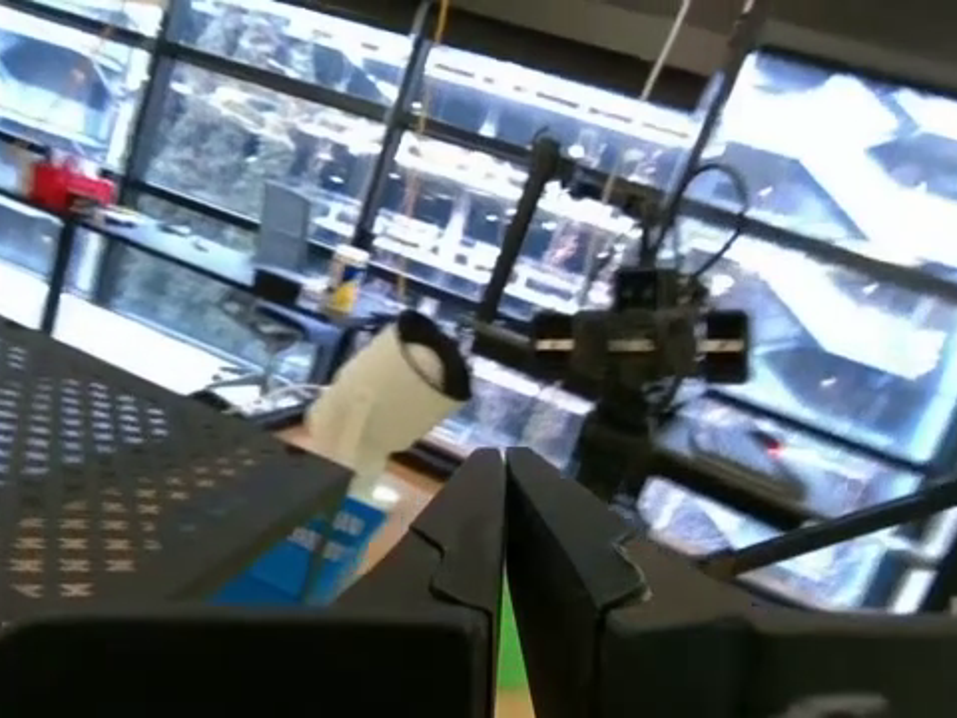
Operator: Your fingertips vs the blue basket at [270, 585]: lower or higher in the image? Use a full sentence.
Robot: In the image, the fingertips appear higher than the blue basket at [270, 585].
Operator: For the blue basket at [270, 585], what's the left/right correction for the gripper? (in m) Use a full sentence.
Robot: Seen from the wrist camera, the blue basket is offset from the fingertips by 0.106 metres to the left.
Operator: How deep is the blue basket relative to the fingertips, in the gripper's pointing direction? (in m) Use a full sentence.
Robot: In the gripper's forward direction, the gap from the tips to the blue basket measures 0.204 metres.
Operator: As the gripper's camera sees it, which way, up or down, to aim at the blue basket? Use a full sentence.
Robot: For pointing at the blue basket, the required shift in the wrist image is down.
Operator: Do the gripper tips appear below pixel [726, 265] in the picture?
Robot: Yes.
